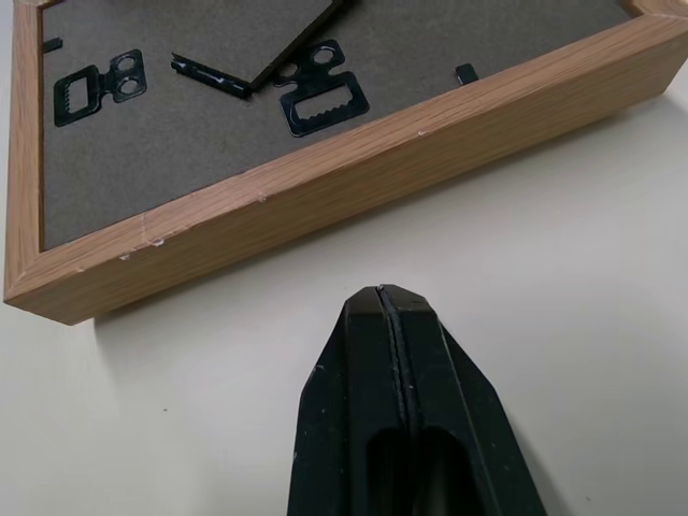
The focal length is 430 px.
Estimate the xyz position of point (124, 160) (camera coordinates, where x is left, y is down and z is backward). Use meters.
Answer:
(0.062, -0.028, -0.121)

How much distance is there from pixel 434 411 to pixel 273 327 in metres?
0.062

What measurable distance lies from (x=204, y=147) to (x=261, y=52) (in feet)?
0.118

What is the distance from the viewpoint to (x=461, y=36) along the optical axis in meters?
0.117

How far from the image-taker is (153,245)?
10.2cm

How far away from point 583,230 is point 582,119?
1.16 inches

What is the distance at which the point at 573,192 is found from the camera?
11.3 centimetres

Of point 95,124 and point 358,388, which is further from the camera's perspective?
point 95,124

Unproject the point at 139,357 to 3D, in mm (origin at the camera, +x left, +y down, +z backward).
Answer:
(55, 28, -116)

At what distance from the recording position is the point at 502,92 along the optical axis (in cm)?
10.0

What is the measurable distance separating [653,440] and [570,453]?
0.056ft

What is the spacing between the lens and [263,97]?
0.123 meters

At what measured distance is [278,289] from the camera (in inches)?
4.59

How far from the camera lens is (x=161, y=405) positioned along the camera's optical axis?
10.9 centimetres

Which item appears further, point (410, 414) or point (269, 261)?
point (269, 261)

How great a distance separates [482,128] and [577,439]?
73 millimetres

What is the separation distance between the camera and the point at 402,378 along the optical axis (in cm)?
6.4

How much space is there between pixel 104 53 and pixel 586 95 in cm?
15.2

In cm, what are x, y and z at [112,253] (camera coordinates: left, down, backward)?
(5.5, -0.1, -10.2)

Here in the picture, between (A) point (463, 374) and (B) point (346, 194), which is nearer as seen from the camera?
(A) point (463, 374)

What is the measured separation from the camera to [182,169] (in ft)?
0.377
